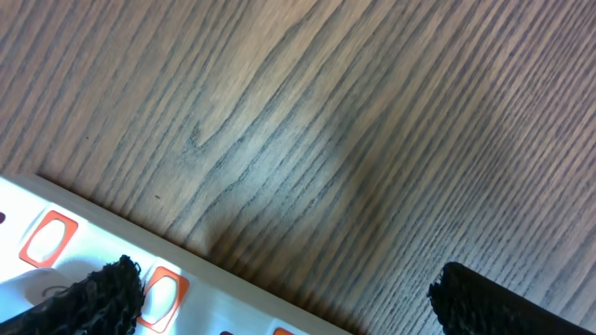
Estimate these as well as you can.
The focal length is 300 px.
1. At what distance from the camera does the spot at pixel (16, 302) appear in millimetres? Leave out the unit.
91
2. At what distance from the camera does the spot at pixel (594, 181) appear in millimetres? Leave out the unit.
122
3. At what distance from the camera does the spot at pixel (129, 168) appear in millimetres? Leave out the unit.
145
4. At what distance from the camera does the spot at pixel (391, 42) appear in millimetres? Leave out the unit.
131
